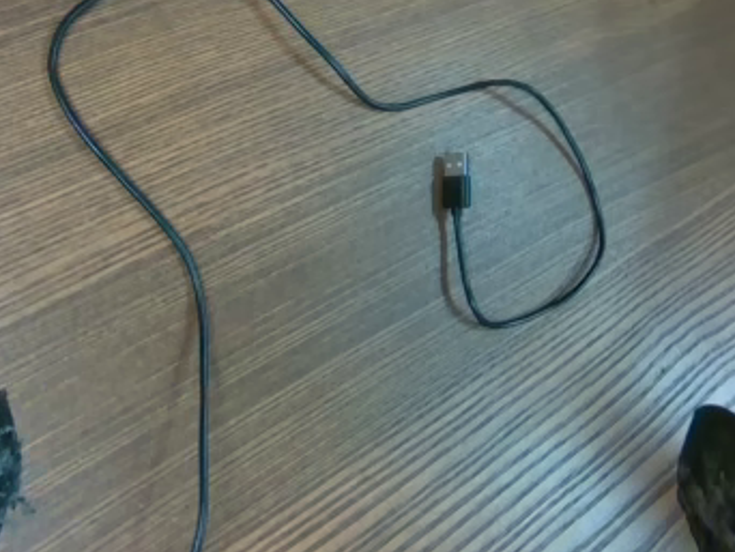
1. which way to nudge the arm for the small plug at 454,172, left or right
right
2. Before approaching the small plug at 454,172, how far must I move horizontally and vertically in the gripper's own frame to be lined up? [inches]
2.0 in right, 3.2 in down
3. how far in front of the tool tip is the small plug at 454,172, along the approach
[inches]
roughly 10.3 in
